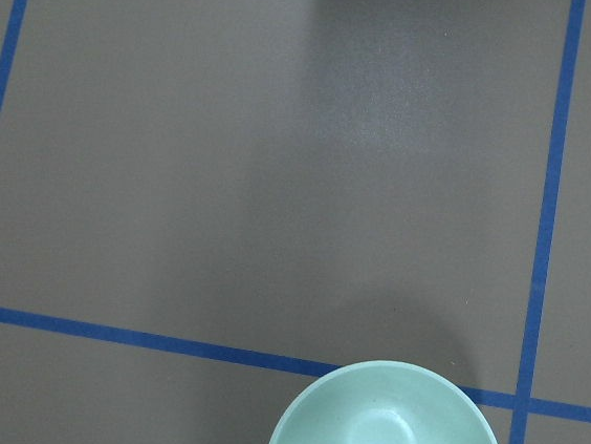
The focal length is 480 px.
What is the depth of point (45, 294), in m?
0.335
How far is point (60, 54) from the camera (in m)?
0.349
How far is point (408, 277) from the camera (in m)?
0.335
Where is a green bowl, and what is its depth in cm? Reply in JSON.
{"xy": [382, 429], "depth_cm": 32.0}
